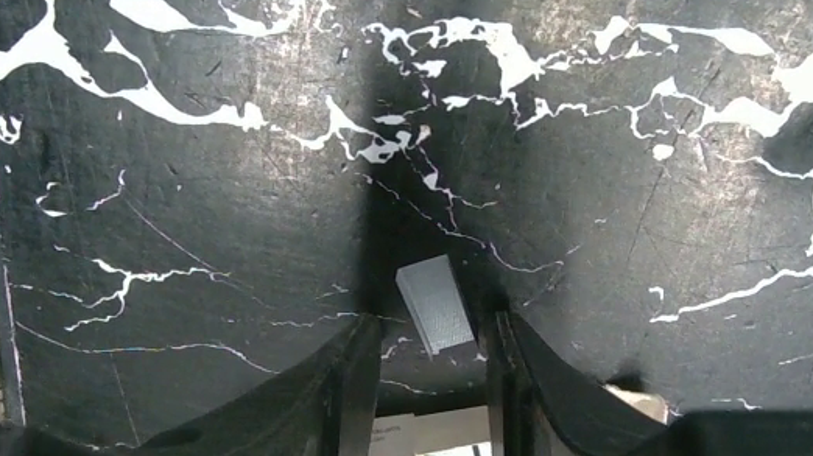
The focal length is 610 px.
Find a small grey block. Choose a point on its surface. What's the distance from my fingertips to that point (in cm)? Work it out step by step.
Where the fingertips would meet: at (433, 322), depth ≈ 14.9 cm
Small grey block: at (429, 287), depth ≈ 14.8 cm
Forward = object depth − fingertip depth = 14.8 − 14.9 = -0.1 cm
Right of the fingertips ≈ -0.1 cm
Down from the fingertips ≈ -0.9 cm
Straight-line distance = √(forward² + right² + down²) = √((-0.1)² + (-0.1)² + (-0.9)²) = 0.9 cm
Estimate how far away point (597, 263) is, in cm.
14.6
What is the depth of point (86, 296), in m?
0.15
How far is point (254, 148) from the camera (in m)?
0.13
